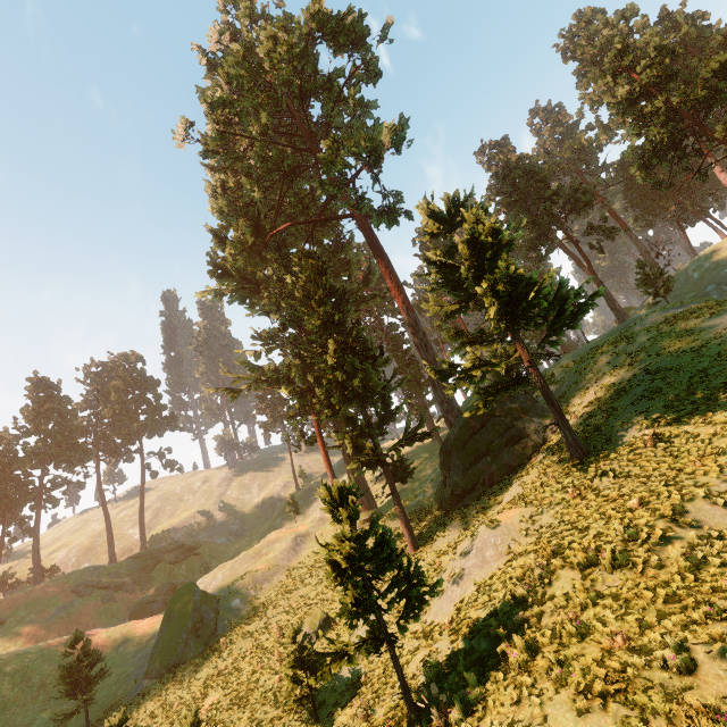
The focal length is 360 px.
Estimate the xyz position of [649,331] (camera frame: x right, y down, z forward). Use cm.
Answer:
(2054, -233, 2614)

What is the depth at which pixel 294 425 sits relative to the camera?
33.0 meters

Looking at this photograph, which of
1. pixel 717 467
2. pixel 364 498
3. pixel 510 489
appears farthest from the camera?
pixel 364 498

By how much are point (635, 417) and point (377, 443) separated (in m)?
14.2

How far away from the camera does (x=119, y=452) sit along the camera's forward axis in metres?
61.1

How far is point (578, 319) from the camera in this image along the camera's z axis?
61.3 ft

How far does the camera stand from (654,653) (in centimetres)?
630

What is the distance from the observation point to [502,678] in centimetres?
814

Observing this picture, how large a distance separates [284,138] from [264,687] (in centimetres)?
4824

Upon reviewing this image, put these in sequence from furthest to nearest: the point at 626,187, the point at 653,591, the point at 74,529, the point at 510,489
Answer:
the point at 74,529
the point at 626,187
the point at 510,489
the point at 653,591

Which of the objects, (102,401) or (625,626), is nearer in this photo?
(625,626)

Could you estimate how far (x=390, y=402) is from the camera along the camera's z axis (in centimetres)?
2491

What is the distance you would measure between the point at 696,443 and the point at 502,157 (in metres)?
55.7

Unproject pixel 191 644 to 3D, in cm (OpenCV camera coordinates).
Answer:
(-1256, 2052, 2653)

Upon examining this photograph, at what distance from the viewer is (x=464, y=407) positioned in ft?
128

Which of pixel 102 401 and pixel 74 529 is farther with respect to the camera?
pixel 74 529

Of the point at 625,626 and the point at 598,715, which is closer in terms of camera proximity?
the point at 598,715

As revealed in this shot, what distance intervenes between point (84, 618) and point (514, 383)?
176ft

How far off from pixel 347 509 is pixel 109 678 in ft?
116

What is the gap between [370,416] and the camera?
24.6 metres

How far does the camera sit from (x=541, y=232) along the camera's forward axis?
3900 centimetres

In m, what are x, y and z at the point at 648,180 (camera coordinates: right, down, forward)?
(22.62, -14.58, 28.89)

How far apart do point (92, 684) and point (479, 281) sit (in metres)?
36.3
